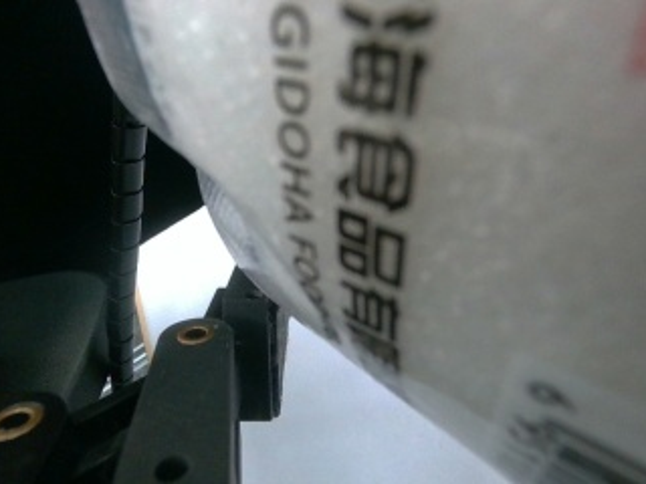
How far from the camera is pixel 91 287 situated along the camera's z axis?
20.5 centimetres

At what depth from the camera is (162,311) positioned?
307 millimetres

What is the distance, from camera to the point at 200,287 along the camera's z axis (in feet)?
1.012

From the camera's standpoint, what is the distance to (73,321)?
0.187 m

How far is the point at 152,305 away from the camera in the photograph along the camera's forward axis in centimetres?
31.4

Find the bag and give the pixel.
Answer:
(499, 202)

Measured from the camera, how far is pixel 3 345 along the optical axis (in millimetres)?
169

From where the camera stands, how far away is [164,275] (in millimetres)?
332
